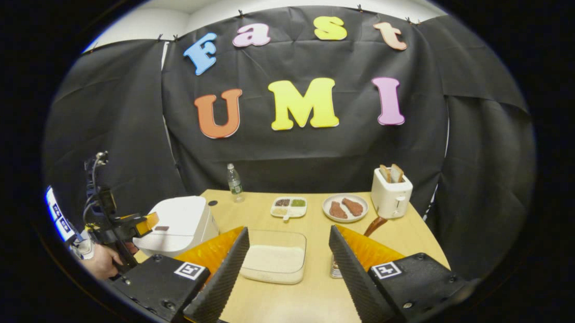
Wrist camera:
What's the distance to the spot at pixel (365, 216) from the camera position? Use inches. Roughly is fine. Roughly 23 in.
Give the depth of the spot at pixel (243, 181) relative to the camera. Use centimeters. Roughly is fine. Roughly 98 cm.
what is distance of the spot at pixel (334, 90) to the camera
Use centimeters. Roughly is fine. Roughly 80 cm.
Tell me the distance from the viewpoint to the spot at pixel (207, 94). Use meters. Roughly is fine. Roughly 0.85 m.
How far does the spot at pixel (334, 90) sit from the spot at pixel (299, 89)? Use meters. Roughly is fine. Roughly 0.19 m.
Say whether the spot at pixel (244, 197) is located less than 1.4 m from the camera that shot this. Yes.
